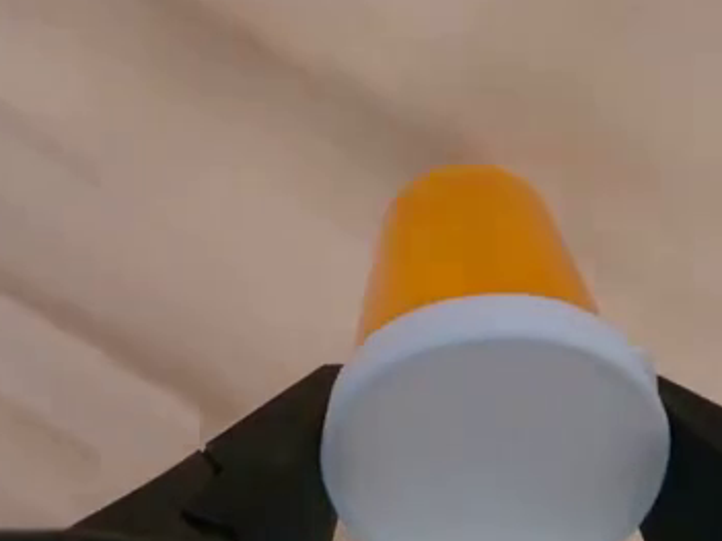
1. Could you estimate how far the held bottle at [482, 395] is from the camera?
0.078 m
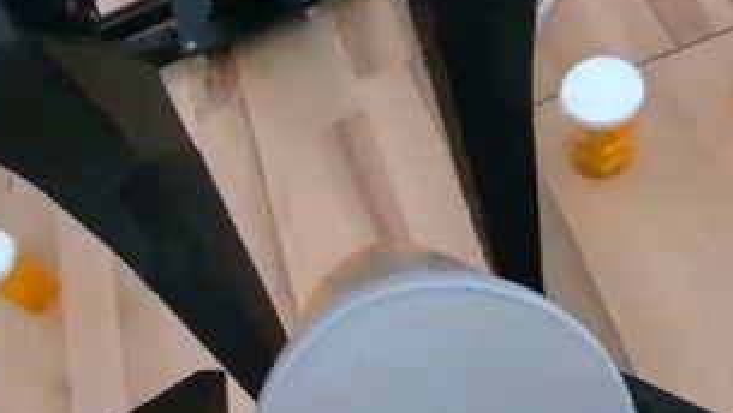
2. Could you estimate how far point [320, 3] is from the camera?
0.696 m
